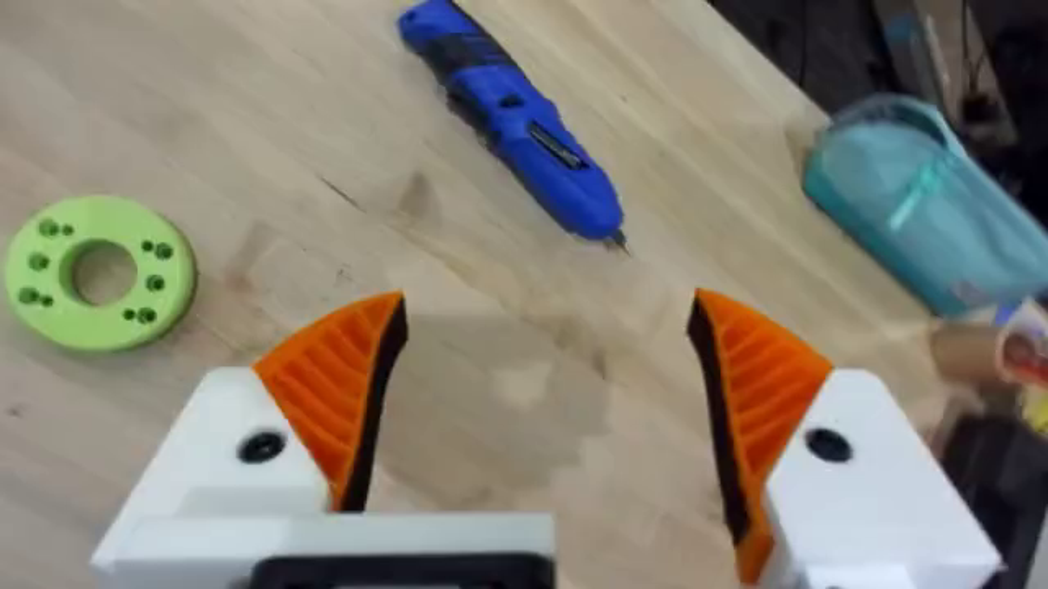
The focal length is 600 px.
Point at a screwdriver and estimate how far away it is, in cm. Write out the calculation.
Position in the image: (516, 113)
Edge pixels: (490, 149), (548, 98)
Size in pixels = √((548 - 490)² + (149 - 98)²) = 77 px
Real size ≈ 5.4 cm
Depth = focal length × real size / size in pixels = 600 × 5.4 / 77 = 42.1 cm
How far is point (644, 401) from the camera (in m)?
0.465
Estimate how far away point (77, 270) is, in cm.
35.3
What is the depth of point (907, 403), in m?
0.549
